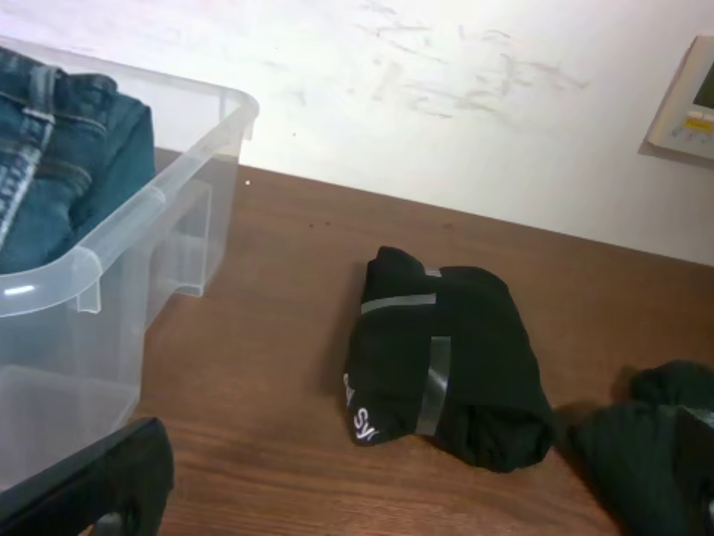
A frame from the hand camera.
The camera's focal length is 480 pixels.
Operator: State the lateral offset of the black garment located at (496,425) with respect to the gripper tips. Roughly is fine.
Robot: 2 inches right
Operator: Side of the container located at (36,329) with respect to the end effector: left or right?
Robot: left
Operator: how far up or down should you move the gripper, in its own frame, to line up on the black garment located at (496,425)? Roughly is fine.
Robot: 5 inches down
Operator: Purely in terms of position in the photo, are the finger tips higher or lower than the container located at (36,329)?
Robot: lower
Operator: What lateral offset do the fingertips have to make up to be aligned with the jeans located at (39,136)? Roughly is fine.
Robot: 8 inches left
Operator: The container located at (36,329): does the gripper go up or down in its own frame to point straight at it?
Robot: down
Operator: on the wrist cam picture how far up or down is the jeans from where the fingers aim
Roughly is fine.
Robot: 1 inch up
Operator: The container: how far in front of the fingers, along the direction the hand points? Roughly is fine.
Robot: around 3 inches
